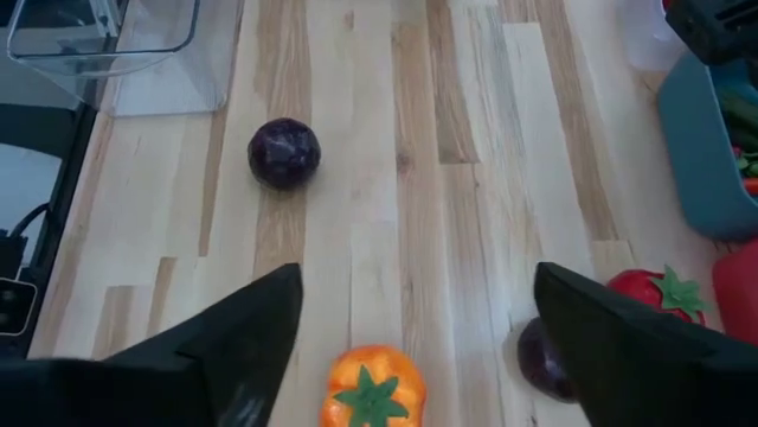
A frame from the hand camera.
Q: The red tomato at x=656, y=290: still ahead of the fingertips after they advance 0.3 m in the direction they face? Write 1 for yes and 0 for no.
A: 0
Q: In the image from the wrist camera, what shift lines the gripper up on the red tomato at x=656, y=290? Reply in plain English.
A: The move is 0.188 m to the right and 0.093 m down.
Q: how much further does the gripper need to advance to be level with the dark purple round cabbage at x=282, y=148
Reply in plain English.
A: Around 0.234 m forward.
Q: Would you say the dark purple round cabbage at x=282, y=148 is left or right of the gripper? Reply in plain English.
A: The dark purple round cabbage at x=282, y=148? left.
